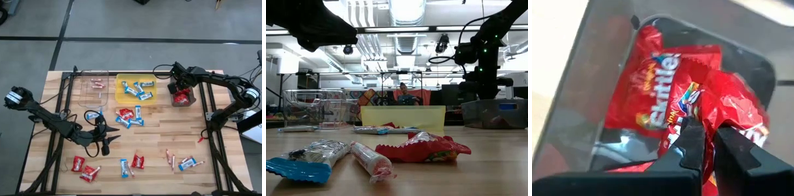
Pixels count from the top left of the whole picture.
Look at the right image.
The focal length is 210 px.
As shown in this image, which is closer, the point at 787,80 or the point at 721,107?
the point at 721,107

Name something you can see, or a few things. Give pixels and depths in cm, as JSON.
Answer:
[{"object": "red packets", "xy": [678, 107], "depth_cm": 12.5}]

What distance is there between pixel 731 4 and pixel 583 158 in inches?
6.49

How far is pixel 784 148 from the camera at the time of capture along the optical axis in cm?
17.6

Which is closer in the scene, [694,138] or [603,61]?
[694,138]

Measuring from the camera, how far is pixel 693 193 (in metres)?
0.04

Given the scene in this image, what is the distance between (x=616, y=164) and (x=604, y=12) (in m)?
0.11

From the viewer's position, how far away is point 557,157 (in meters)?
0.17

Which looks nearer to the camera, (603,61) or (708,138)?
(708,138)

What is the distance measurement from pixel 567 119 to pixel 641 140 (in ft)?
0.18

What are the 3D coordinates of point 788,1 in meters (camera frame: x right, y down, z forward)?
(0.104, -0.080, 0.163)

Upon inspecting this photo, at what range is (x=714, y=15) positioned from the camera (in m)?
0.16

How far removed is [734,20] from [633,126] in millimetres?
114

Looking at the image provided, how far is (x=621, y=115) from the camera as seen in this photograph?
15.5 cm

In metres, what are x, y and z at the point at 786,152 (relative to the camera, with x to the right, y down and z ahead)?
(0.108, 0.048, 0.176)

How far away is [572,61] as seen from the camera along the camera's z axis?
0.536ft

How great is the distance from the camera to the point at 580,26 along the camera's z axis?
16.2 cm

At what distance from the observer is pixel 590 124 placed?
166 millimetres
